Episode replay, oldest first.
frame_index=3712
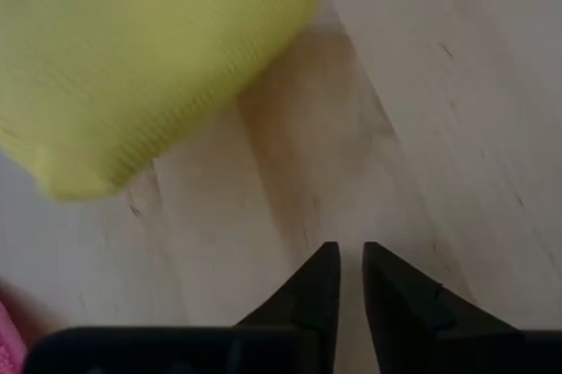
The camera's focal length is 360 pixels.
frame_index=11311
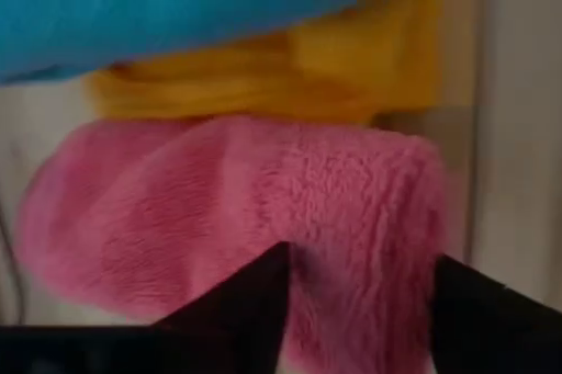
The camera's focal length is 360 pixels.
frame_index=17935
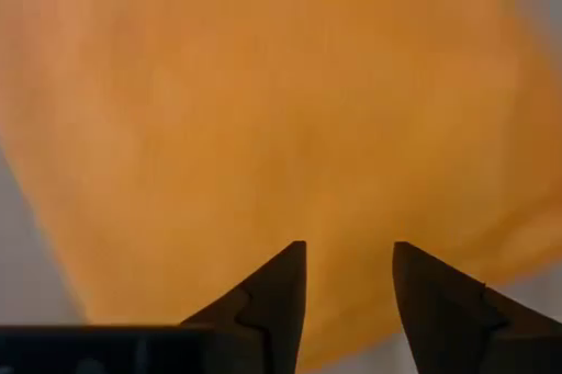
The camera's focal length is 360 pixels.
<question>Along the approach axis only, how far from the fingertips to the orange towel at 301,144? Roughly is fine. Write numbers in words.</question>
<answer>three centimetres</answer>
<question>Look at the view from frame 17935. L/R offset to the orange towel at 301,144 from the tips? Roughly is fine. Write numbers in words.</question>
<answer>left: two centimetres</answer>
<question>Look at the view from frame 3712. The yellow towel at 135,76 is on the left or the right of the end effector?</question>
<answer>left</answer>
